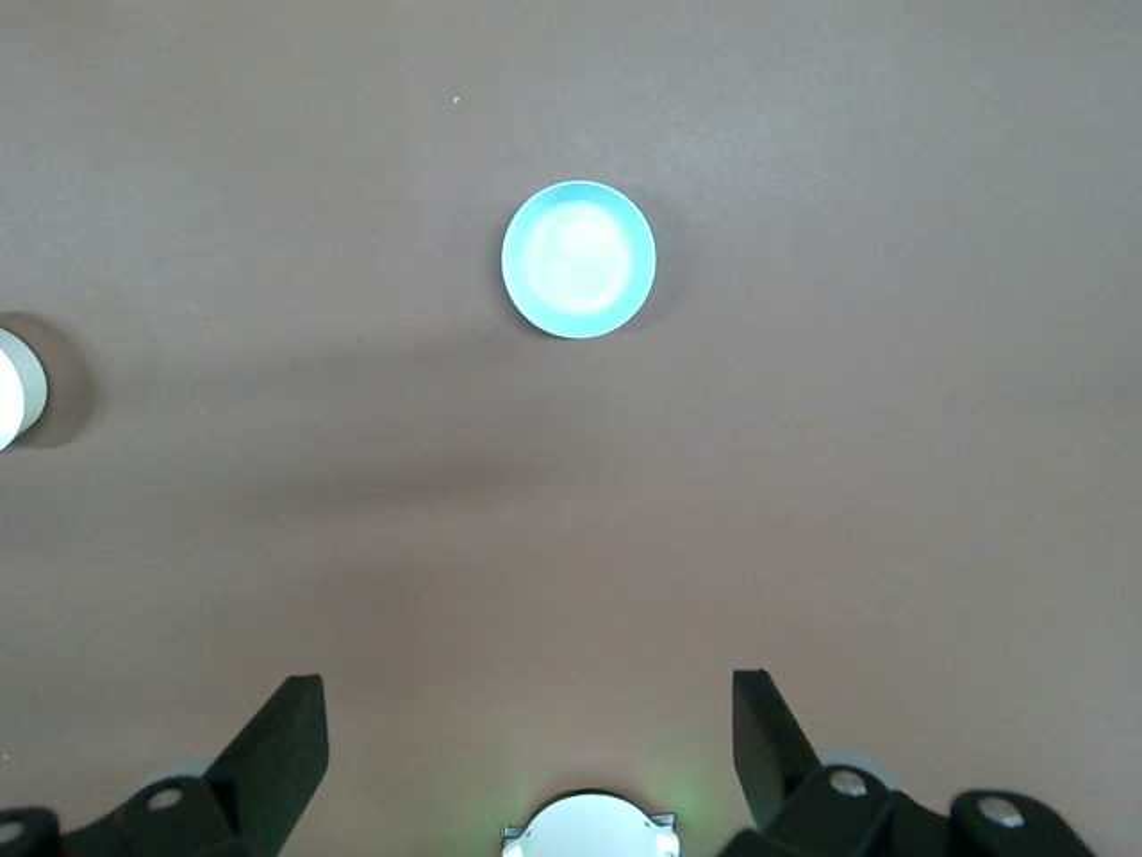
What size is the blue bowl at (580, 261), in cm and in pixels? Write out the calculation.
Real size ≈ 12.4 cm
Edge pixels: (578, 181), (578, 338)
Apparent size = 338 − 181 = 157 px
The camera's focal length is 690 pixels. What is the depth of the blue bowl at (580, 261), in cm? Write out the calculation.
Distance = focal length × real size ÷ apparent size = 690 × 12.4 ÷ 157 = 54.5 cm
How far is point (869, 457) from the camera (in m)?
0.628
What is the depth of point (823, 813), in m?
0.097
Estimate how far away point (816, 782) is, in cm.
10.4
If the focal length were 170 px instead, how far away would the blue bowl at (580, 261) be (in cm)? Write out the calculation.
Distance = focal length × real size ÷ apparent size = 170 × 12.4 ÷ 157 = 13.4 cm
